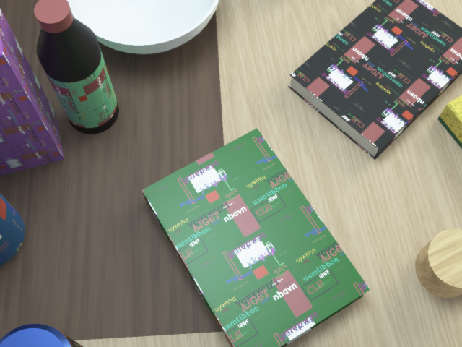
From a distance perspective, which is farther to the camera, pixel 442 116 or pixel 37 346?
pixel 442 116

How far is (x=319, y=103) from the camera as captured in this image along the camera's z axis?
0.656m

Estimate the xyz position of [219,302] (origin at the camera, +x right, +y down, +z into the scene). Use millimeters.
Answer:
(-11, 119, 554)

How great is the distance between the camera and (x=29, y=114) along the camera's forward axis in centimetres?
54.8

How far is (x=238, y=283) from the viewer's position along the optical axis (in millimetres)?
561

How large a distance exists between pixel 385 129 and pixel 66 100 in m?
0.329

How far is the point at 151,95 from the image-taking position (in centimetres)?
67.5

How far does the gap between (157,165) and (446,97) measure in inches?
13.14

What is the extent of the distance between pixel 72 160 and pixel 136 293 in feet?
0.535

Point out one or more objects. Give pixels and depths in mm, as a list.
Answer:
- bottle (75, 68): 543 mm

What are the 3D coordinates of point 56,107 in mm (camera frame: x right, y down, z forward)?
(-194, -74, 668)

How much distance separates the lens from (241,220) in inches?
23.09

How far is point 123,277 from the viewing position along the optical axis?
1.938 feet

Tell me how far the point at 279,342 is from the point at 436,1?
0.460m

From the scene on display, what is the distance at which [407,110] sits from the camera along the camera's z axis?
0.642 m

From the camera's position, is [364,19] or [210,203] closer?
[210,203]

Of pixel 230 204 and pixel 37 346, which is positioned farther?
pixel 230 204

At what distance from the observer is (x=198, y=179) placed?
60.4 cm
